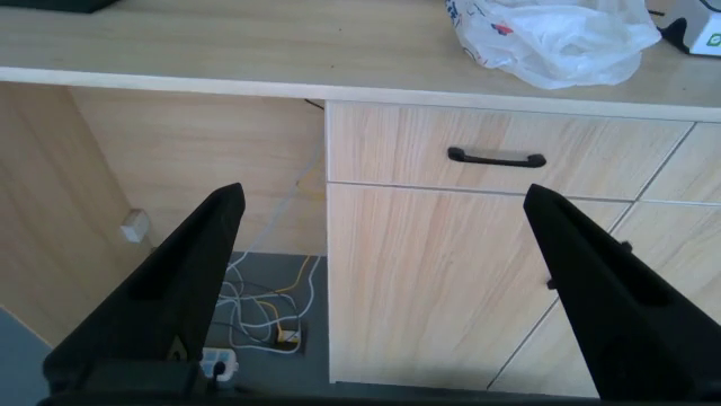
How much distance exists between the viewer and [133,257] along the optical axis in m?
1.33

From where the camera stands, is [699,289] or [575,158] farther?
[699,289]

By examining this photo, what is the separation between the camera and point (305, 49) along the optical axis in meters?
0.51

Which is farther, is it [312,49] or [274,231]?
[274,231]

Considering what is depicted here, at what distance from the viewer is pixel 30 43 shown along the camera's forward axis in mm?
484

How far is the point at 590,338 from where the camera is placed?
9.7 cm

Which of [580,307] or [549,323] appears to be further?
[549,323]

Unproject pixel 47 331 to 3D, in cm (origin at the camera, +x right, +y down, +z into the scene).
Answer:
(-86.3, 32.8, 102.1)

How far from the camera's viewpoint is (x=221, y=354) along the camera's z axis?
113.8 centimetres

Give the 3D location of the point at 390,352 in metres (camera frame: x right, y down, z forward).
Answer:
(0.073, 0.346, 0.915)

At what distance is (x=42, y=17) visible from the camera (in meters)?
0.55

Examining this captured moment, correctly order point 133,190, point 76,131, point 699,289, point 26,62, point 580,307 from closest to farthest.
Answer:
1. point 580,307
2. point 26,62
3. point 699,289
4. point 76,131
5. point 133,190

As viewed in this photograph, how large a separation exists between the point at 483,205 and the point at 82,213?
111.0 centimetres

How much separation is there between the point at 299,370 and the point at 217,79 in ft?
3.13

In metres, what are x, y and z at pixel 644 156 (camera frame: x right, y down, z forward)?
(0.374, -0.073, 0.487)

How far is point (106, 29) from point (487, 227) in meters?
0.64

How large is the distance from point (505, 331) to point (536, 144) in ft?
1.63

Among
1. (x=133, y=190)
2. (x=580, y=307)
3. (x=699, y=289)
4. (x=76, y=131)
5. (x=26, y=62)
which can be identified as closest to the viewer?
(x=580, y=307)

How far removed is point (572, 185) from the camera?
0.53 metres

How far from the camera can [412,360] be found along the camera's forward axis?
0.94 m

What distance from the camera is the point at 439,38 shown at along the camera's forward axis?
1.807 ft

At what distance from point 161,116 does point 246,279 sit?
0.60m

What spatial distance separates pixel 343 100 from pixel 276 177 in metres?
0.75
